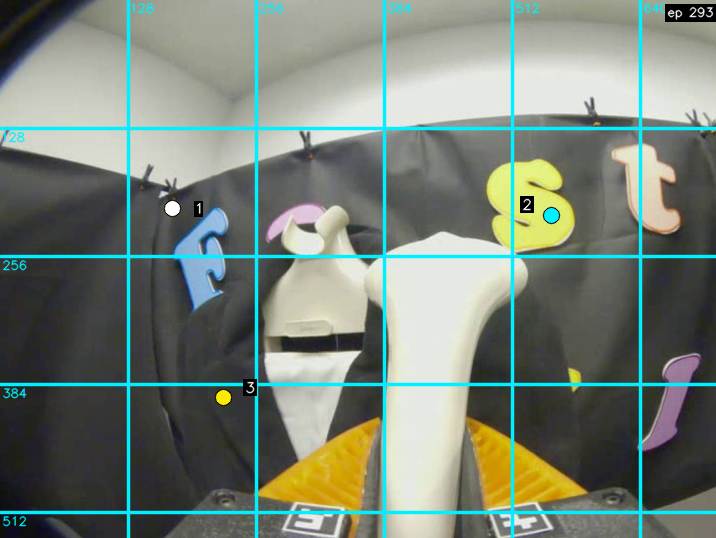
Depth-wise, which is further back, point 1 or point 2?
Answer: point 1
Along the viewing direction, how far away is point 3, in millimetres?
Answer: 266
